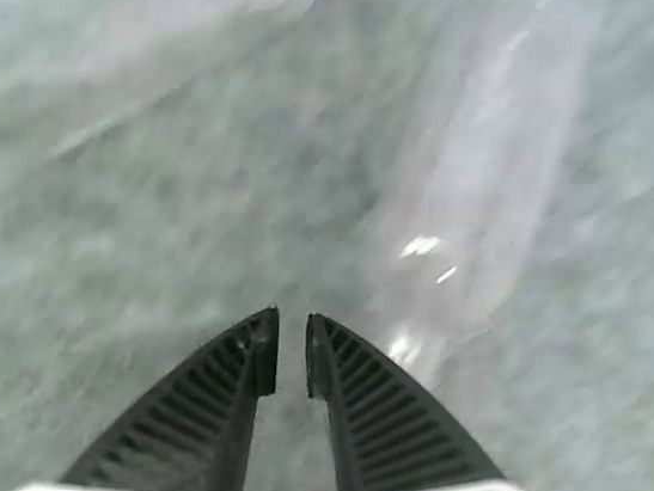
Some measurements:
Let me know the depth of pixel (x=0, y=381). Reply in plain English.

The distance from the camera to pixel (x=0, y=381) is 12.3 centimetres.

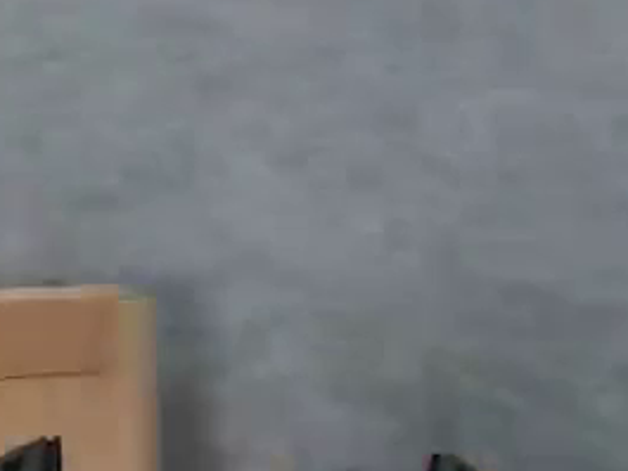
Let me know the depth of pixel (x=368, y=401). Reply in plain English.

The distance from the camera to pixel (x=368, y=401) is 36.7 centimetres.

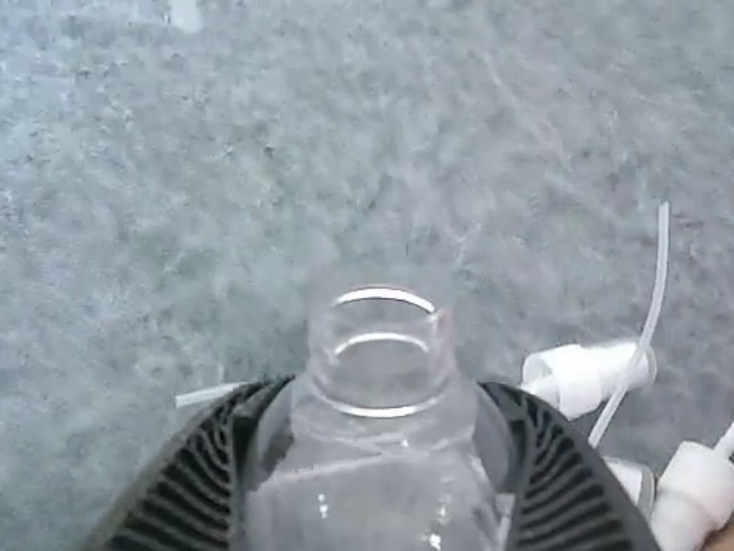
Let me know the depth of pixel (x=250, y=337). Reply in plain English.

The distance from the camera to pixel (x=250, y=337) is 23.0 centimetres.

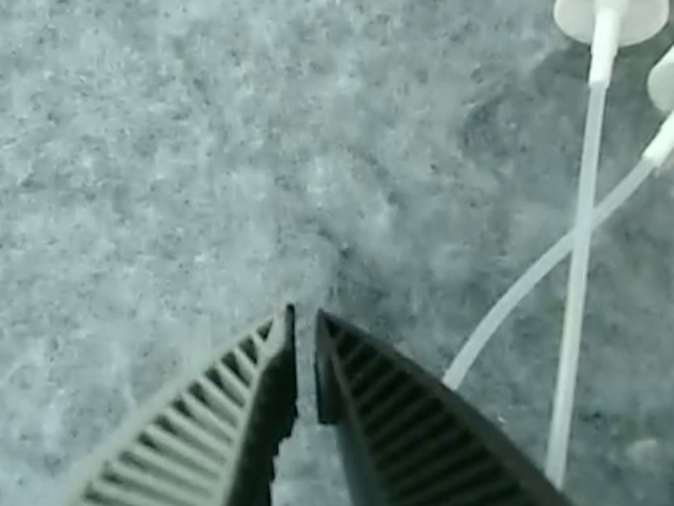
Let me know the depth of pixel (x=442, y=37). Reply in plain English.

The distance from the camera to pixel (x=442, y=37) is 15.3 centimetres.

